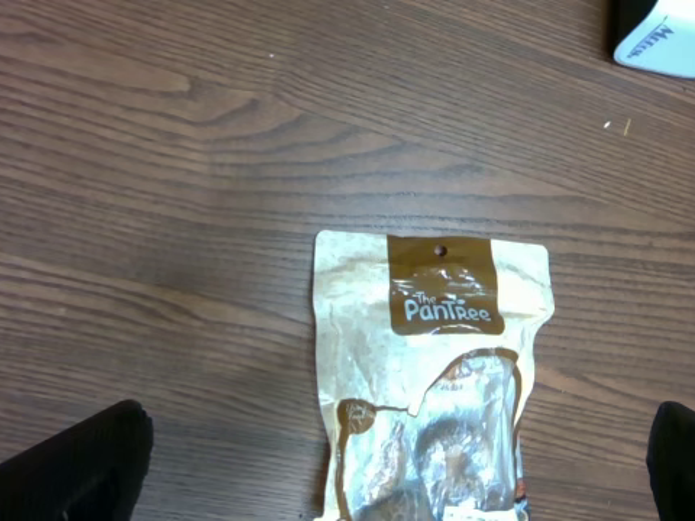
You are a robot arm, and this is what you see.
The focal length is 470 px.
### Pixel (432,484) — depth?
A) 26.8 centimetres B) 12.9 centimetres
A

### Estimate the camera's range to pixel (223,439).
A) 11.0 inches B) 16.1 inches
A

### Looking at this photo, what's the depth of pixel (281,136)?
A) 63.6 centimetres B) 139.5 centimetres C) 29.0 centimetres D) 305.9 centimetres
C

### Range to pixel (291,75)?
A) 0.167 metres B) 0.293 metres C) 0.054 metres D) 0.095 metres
B

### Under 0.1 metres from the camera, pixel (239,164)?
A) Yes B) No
B

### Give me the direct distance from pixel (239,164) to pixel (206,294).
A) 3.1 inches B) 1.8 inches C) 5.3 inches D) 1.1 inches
A

